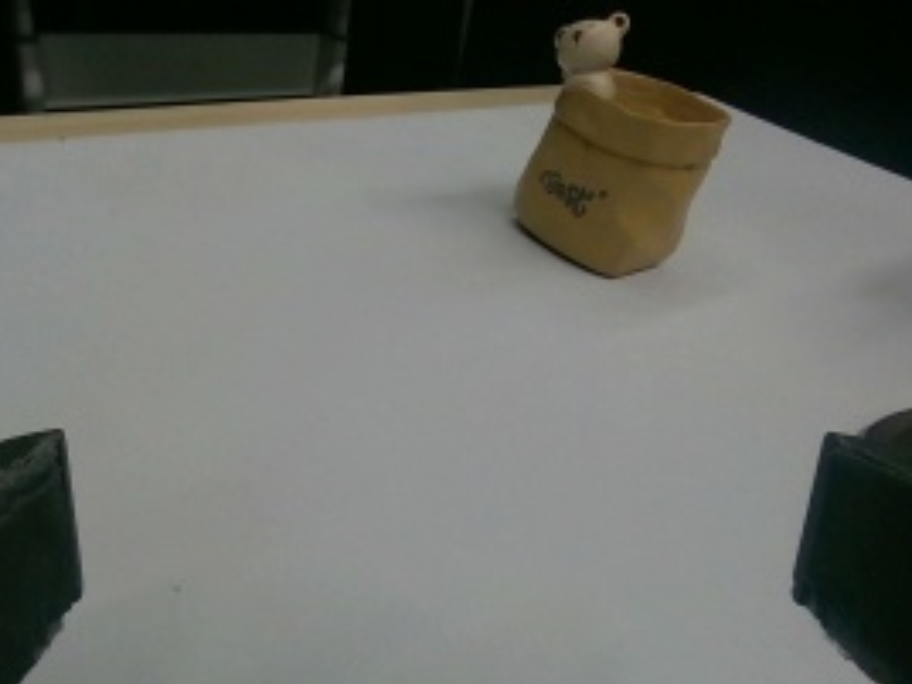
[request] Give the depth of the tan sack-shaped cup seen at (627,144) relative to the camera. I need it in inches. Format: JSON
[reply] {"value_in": 12.7}
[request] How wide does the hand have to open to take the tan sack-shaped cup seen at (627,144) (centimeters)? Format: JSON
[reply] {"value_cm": 7.3}
